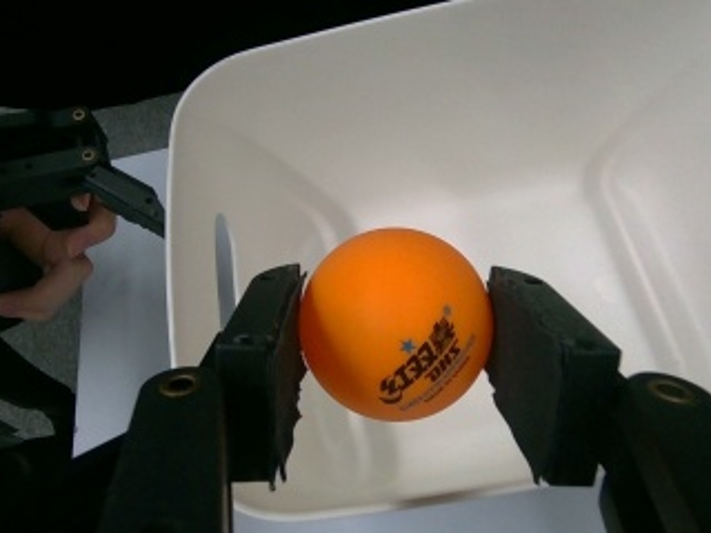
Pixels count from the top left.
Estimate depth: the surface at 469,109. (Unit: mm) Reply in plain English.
The distance from the camera to the surface at 469,109 is 266mm.

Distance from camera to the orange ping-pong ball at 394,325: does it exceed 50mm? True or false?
true

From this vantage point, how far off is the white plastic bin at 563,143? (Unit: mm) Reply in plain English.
The white plastic bin at 563,143 lies at roughly 305mm from the camera.

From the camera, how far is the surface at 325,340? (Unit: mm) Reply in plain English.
From where the picture was taken, the surface at 325,340 is about 90mm away.

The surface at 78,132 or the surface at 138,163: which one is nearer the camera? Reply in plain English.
Of the surface at 78,132 and the surface at 138,163, the shallower in depth is the surface at 78,132.

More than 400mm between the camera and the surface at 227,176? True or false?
false

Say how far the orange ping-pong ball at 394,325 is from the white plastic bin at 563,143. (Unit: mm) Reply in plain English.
The estimated distance from the white plastic bin at 563,143 to the orange ping-pong ball at 394,325 is 267mm.

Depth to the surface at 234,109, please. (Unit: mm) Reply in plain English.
The range from the camera to the surface at 234,109 is 219mm.

